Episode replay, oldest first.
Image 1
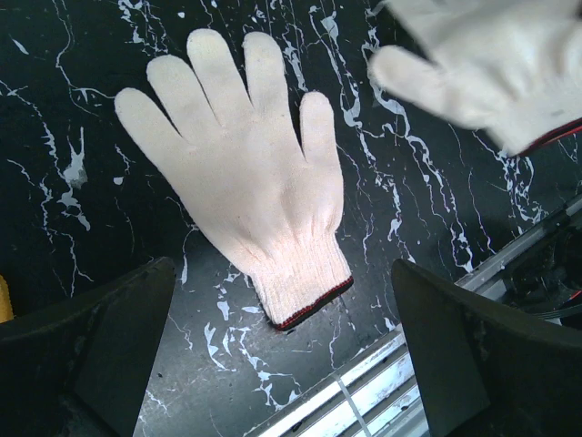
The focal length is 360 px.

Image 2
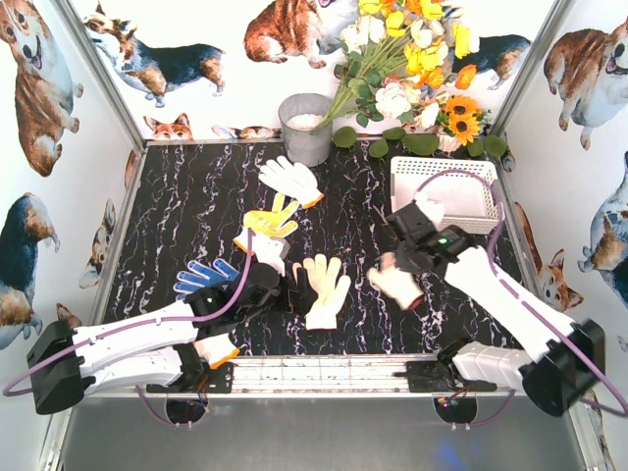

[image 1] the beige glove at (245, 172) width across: 19.6 cm
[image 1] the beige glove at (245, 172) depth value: 25.5 cm
